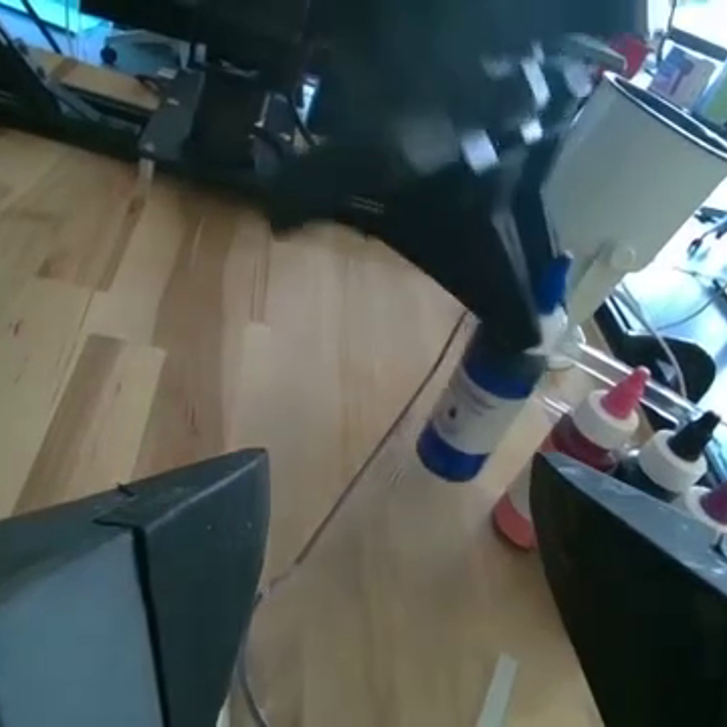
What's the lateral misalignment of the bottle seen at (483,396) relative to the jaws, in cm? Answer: Probably 4.7 cm right.
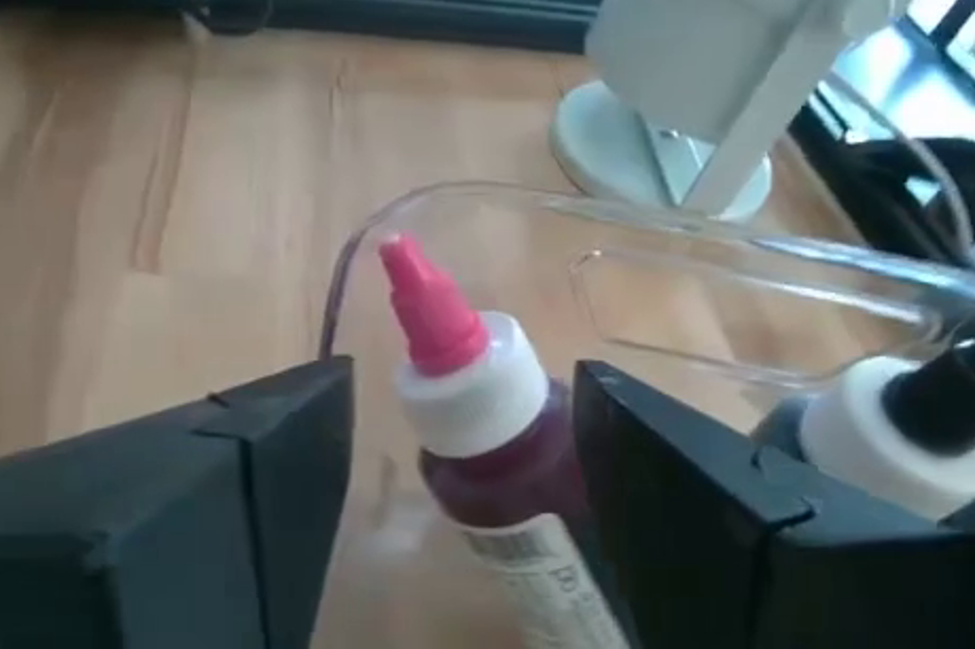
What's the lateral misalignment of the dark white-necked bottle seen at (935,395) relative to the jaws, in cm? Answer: Probably 7.5 cm right.
